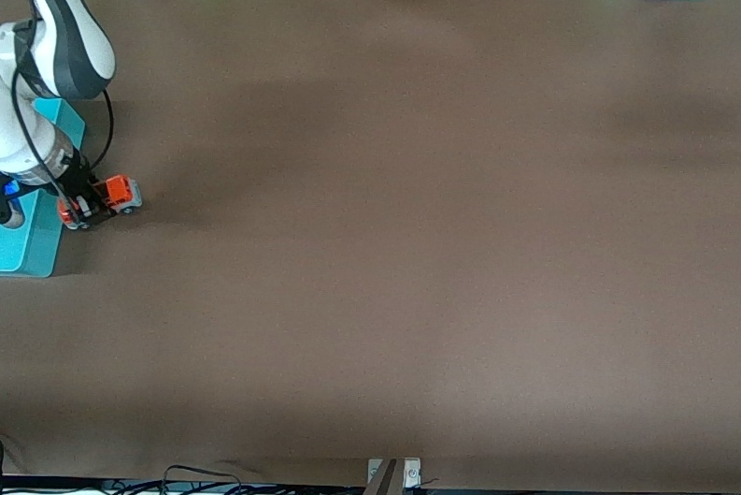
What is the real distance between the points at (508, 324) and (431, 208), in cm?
24.3
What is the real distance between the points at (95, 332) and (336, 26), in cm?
71.3
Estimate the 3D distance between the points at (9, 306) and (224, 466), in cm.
46.8
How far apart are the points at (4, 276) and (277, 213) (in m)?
0.48
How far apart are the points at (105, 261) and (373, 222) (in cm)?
47.8
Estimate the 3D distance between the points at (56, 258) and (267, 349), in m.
0.41
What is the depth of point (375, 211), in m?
1.10
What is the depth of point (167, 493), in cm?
95.4
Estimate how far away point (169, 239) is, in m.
1.08
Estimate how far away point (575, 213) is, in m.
1.09
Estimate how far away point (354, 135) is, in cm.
114.5
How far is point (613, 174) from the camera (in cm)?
111.9
